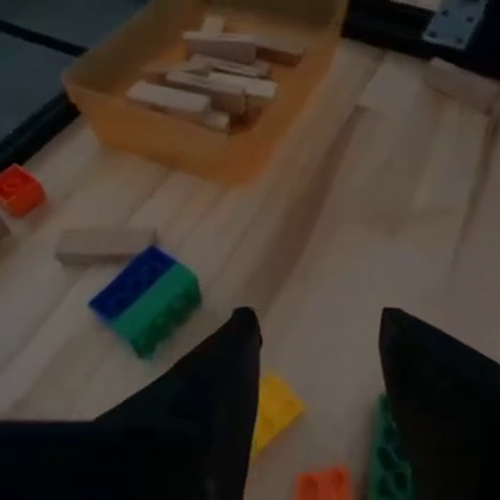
Does the orange brick at <15, 188> sit sideways between the small blue block at <150, 264> and the image's right edge?
no
To check whether a tray fits between them, you run a ruler from the small blue block at <150, 264> toward the orange brick at <15, 188>. Which way in the picture does it point, right or left?
left
Moving your eyes upward from the bottom of the picture, which do you hit first: the green brick at <145, 325> or the orange brick at <15, 188>?
the green brick
